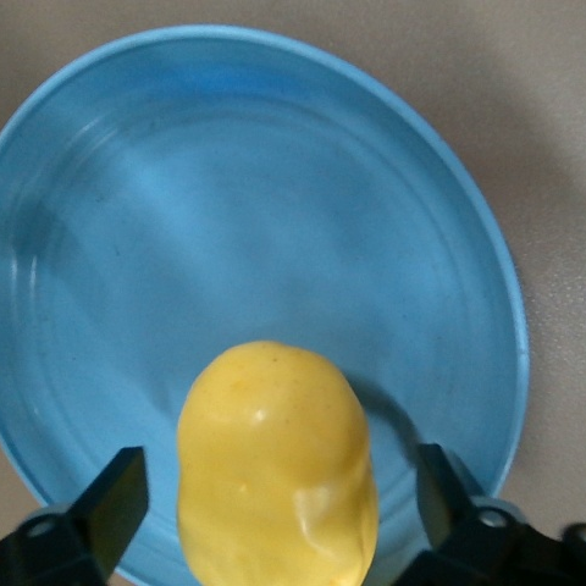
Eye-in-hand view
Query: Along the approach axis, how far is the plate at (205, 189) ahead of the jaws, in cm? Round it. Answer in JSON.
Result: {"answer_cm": 1}
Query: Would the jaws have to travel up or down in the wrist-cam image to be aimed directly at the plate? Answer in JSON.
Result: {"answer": "up"}
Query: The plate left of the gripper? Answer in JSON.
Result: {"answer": true}
